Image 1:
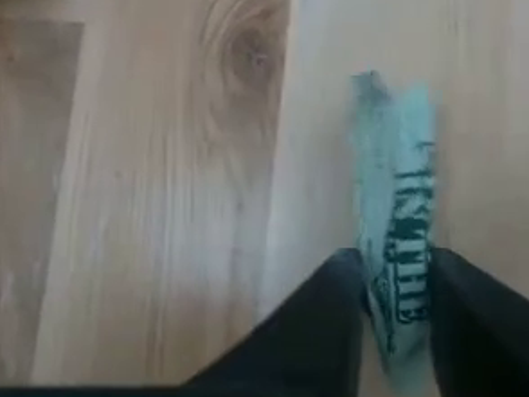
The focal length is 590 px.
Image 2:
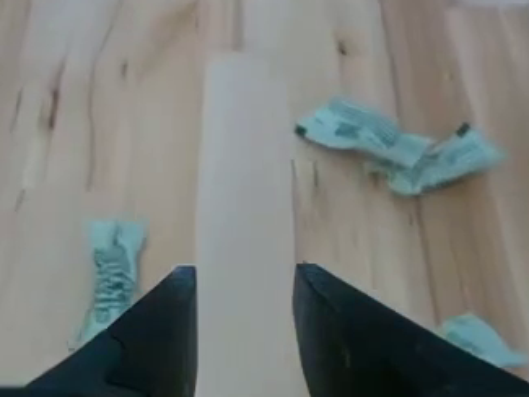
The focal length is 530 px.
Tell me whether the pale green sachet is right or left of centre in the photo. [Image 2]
right
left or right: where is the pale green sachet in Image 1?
right
